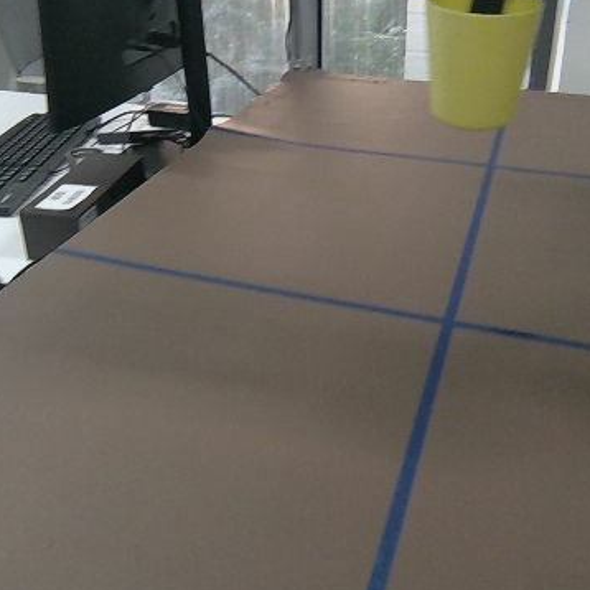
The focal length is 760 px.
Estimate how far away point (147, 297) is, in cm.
69.6
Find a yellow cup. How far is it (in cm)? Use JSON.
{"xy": [480, 53], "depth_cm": 50.4}
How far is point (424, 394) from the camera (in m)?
0.57
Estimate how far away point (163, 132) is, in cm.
127.1
